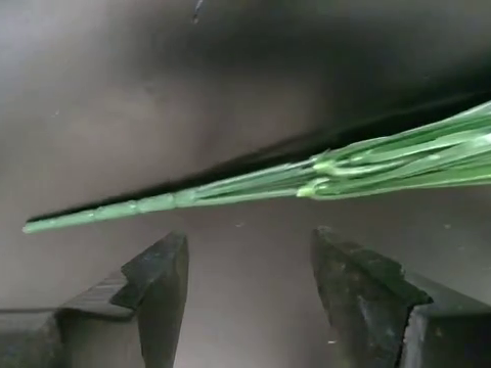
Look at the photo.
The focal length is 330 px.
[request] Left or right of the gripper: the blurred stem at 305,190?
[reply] Right.
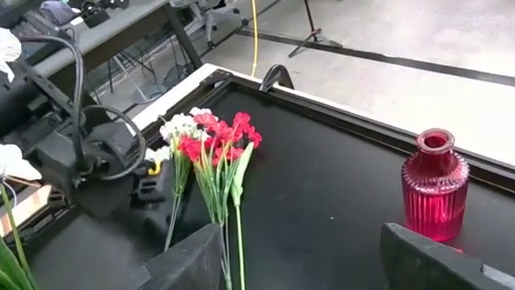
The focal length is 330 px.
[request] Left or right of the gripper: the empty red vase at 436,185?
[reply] Right.
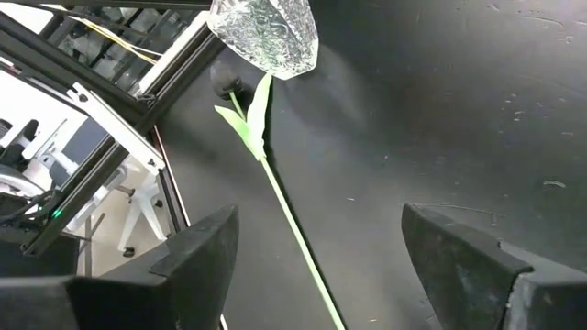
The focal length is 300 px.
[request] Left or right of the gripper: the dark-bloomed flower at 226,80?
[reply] Left.
